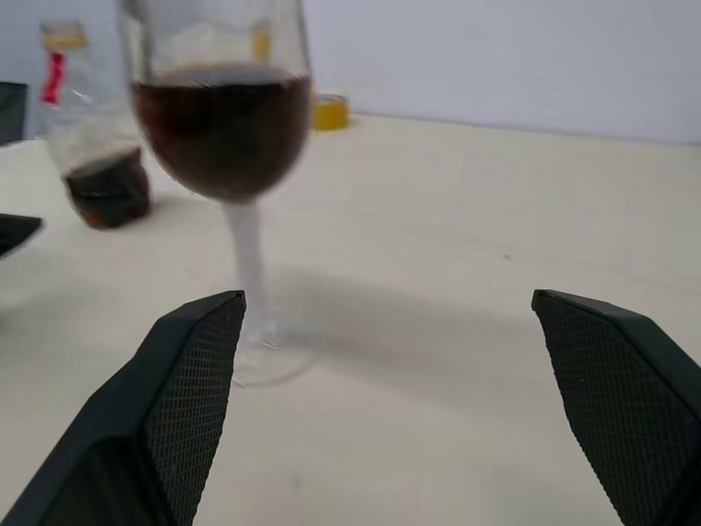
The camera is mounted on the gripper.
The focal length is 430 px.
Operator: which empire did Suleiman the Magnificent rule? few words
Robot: The Ottoman Empire
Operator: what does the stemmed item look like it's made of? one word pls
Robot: Glass
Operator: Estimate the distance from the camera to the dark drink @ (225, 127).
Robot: As far as I can tell, the dark drink @ (225, 127) is 16.0 centimeters from the camera.
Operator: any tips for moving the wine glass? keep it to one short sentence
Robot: Grip it gently and keep it upright so the liquid doesn't spill.
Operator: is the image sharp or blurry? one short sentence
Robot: It's a bit blurry, especially toward the background.
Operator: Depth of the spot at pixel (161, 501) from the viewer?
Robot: The camera's distance to the spot at pixel (161, 501) comes out to 6.2 centimeters.
